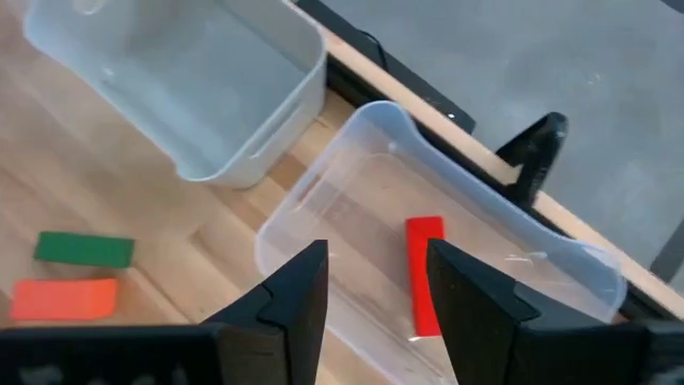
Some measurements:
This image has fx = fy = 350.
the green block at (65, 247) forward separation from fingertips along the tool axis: 0.16 m.
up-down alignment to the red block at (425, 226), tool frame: Down by 0.07 m.
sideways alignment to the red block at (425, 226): Right by 0.05 m.
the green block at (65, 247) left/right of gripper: Left.
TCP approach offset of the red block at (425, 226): 0.16 m.
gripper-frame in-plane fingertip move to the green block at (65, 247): Left by 0.25 m, then down by 0.09 m.
